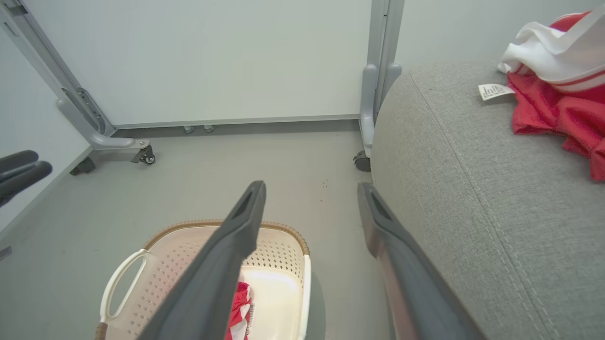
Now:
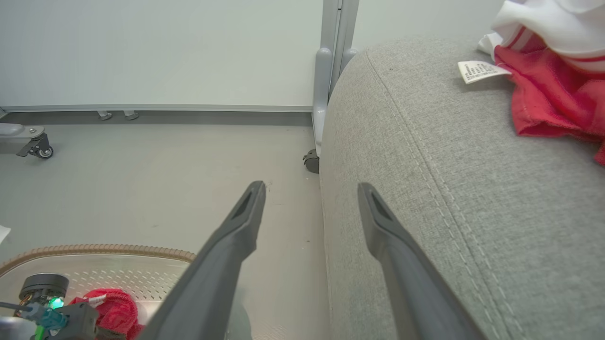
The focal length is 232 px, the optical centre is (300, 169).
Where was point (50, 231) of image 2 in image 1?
[164, 218]
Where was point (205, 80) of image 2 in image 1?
[270, 98]
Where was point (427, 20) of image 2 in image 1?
[464, 33]
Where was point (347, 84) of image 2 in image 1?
[395, 99]
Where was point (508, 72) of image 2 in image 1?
[513, 91]
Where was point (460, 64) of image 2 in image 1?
[480, 86]
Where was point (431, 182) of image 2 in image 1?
[458, 165]
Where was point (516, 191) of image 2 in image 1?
[508, 166]
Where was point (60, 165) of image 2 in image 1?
[162, 169]
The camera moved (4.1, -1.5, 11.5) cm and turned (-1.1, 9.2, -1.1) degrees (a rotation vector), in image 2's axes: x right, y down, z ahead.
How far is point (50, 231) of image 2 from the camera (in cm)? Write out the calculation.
Same point in image 1: (164, 218)
Lens distortion: too large to triangulate
Depth by eye ≈ 46.2 cm
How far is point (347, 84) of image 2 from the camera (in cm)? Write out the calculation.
Same point in image 1: (395, 99)
Lens distortion: small
With the camera's turn undone = (395, 99) rotated by (1.1, -9.2, 1.1) degrees = (356, 99)
Parallax in y = 99 − 84 = 15 px
Pixels from centre = 99 − 169 = -70 px
Depth = (focal length × move down − pixels from centre × move ahead) / parallax = (232 × (-1.5) − (-70) × 11.5) / 15 = (-348 − (-805)) / 15 = 457 / 15 = 30.5 cm
